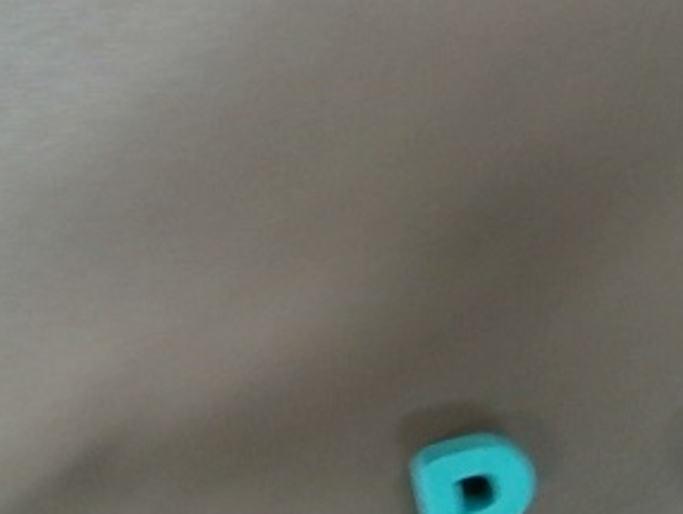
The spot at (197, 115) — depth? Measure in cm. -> About 19.8 cm from the camera.
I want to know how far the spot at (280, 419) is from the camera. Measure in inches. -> It's about 8.4 in away.
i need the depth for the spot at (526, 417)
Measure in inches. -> The spot at (526, 417) sits about 8.7 in away.
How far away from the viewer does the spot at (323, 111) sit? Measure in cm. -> Estimated at 20.1 cm.
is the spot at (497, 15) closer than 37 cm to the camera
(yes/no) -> yes
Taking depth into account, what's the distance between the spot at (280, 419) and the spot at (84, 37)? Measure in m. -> Around 0.094 m.
